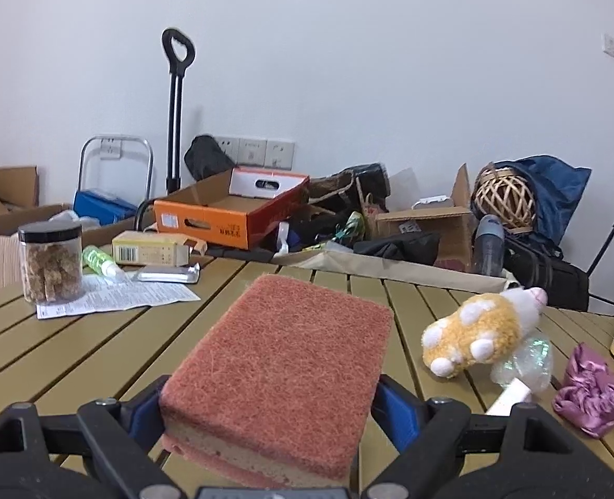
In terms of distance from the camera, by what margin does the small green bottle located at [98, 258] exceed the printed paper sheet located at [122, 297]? 3.0 in
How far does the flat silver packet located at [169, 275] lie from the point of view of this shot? 21.3 in
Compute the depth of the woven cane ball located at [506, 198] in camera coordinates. 40.7 in
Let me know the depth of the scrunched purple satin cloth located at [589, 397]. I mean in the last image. 9.9 in
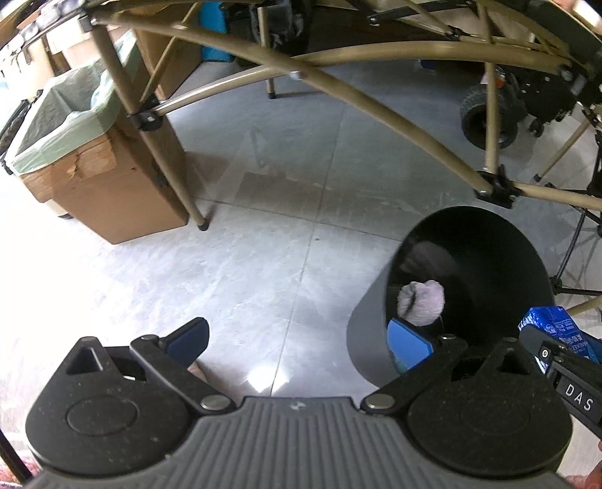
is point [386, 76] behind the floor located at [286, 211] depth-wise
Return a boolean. true
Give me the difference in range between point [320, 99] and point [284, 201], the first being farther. 4.6 in
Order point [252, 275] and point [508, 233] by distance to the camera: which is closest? point [508, 233]
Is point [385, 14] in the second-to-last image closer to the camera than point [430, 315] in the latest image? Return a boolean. false
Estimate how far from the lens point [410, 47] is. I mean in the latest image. 5.6 in
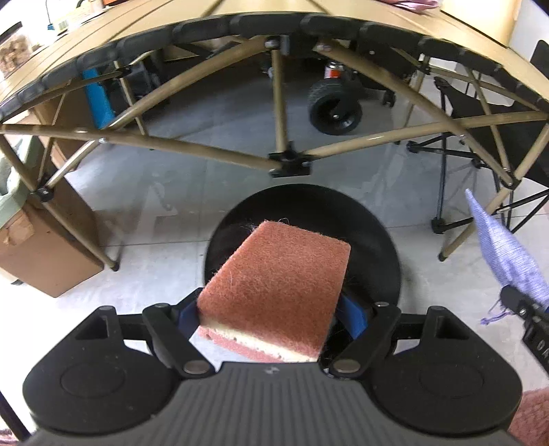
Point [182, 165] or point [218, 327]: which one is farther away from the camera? point [182, 165]
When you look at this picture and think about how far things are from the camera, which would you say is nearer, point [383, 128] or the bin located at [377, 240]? the bin located at [377, 240]
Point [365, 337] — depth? 2.9 in
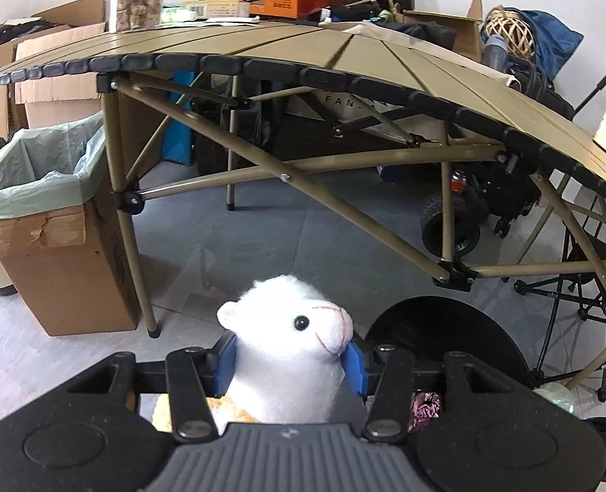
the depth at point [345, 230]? 34.6 in
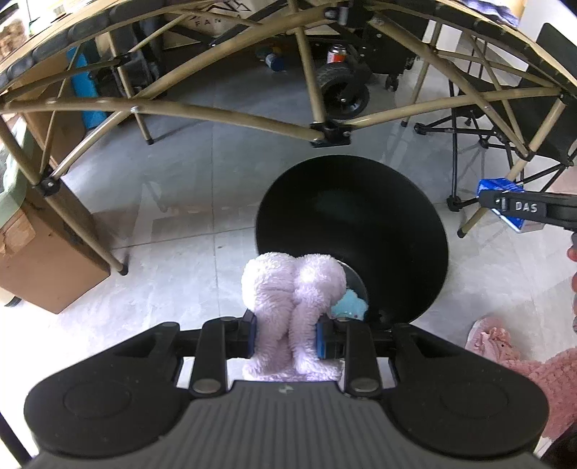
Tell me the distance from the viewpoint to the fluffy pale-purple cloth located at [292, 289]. 5.1 in
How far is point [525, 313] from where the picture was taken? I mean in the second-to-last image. 29.2 in
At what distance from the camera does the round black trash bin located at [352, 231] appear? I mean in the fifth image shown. 17.7 in
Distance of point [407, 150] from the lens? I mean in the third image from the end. 29.8 in
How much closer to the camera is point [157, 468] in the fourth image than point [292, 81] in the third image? 36.3 in
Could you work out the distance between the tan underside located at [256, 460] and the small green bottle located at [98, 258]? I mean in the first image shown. 20.6 in
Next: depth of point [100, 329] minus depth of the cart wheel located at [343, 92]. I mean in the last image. -8.6 in
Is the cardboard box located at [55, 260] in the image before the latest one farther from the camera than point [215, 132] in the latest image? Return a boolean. false
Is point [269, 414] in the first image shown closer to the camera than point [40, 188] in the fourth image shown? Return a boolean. true
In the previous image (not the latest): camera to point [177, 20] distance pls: 16.6 in
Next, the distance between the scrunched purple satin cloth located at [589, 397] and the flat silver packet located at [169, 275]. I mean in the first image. 21.2 in
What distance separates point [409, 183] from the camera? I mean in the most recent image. 12.2 in
